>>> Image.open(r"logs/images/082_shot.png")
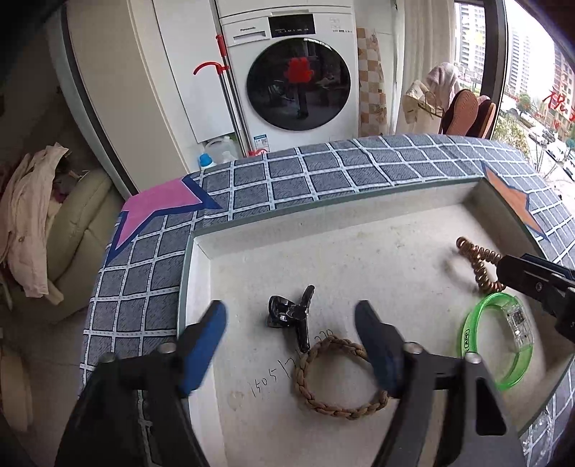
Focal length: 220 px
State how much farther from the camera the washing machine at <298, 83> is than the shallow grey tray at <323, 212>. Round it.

65 centimeters

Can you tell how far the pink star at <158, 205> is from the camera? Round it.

25 centimeters

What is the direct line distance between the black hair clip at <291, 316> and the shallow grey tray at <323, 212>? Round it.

8 centimeters

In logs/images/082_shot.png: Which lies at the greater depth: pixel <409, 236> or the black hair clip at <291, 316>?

pixel <409, 236>

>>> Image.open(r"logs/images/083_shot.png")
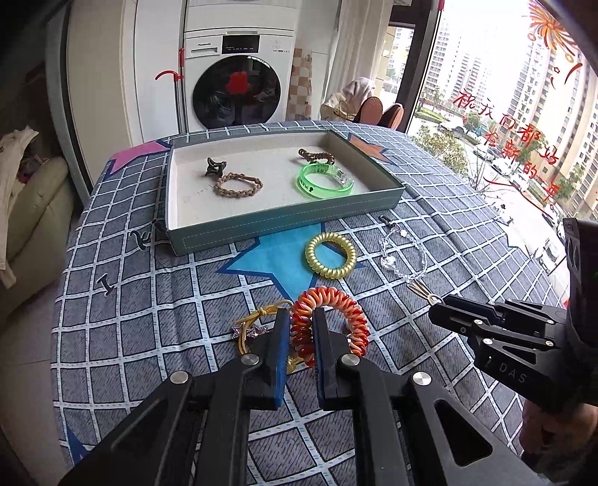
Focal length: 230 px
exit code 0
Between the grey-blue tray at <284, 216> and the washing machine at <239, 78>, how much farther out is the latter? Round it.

69 centimeters

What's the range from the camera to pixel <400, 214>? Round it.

30 centimeters

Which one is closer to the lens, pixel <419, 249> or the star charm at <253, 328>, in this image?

the star charm at <253, 328>

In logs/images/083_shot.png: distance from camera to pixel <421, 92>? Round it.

88 centimeters

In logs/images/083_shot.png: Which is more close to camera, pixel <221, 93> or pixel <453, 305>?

pixel <453, 305>

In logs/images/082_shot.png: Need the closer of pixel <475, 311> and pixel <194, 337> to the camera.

pixel <194, 337>

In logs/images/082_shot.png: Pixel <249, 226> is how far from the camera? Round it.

16 centimeters

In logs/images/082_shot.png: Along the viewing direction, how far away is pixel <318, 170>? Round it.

24 centimeters

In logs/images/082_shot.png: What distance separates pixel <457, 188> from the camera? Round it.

17 centimeters

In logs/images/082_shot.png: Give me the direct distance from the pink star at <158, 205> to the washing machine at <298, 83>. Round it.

91 centimeters

